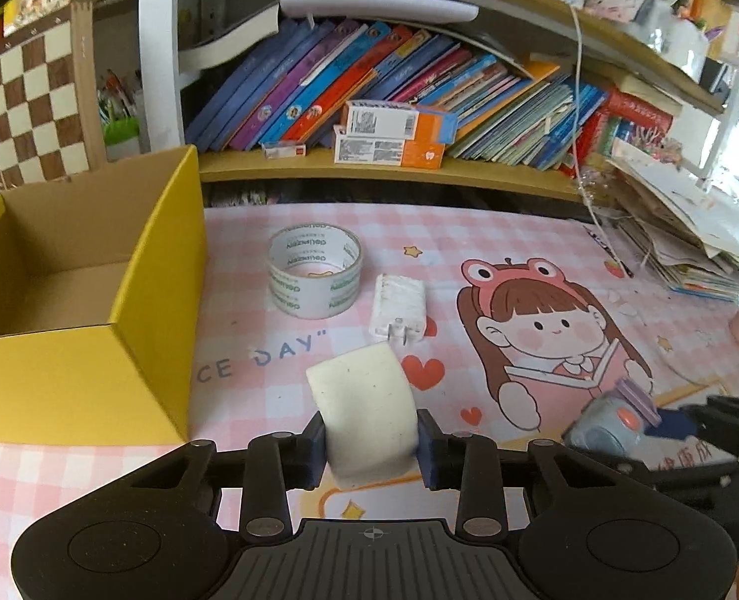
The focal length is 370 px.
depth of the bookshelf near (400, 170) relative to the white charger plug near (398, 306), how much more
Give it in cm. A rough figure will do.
17 centimetres
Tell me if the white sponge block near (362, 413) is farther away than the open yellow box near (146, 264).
no
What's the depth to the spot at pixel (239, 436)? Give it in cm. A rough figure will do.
22 centimetres
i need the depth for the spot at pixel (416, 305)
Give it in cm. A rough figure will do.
29 centimetres
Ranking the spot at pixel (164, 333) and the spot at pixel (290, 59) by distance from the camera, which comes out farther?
the spot at pixel (290, 59)
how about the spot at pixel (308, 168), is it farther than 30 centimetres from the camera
yes
